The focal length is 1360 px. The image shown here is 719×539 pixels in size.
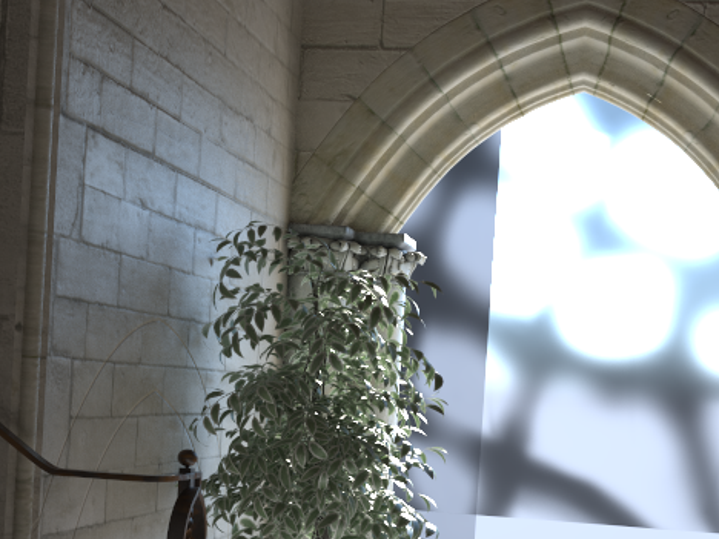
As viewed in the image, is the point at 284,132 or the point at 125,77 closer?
the point at 125,77

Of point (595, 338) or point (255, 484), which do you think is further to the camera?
point (595, 338)

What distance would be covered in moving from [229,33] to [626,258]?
117 inches

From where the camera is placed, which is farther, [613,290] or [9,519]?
[613,290]

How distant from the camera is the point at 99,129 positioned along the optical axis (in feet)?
11.0

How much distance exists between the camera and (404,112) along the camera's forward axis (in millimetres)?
5021

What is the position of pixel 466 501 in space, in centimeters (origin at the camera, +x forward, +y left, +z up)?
(669, -53, -115)

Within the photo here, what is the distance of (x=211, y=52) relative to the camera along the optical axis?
4139 mm

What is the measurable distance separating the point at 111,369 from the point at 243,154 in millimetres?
1226

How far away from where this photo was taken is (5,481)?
302 centimetres

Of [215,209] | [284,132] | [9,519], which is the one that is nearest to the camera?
[9,519]

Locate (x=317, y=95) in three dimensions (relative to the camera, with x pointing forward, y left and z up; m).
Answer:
(5.10, 0.15, 0.62)

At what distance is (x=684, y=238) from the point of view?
260 inches

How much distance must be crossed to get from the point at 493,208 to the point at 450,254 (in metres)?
0.31

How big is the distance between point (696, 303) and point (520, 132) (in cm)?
121

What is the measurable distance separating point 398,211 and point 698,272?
205 centimetres

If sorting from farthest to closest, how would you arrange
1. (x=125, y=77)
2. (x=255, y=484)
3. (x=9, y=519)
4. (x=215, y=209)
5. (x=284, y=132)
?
(x=284, y=132) → (x=215, y=209) → (x=255, y=484) → (x=125, y=77) → (x=9, y=519)

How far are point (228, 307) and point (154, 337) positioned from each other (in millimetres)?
654

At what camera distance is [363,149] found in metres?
5.04

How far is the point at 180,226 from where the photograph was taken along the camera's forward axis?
392cm

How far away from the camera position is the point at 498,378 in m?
6.72

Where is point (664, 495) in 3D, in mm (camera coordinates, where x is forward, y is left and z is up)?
(6497, -1488, -1093)

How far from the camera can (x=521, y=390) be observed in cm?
669
